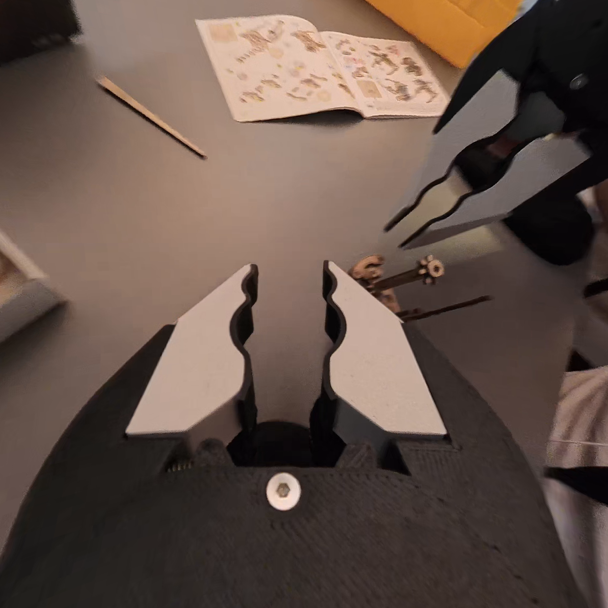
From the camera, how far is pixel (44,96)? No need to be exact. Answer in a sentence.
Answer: From the lens, pixel (44,96) is about 21 centimeters away.
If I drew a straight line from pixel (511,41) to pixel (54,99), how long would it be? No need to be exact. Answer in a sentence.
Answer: Pixel (511,41) and pixel (54,99) sit about 31 centimeters from each other.
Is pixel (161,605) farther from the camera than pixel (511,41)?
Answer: no
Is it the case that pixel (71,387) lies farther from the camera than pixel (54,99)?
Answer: no
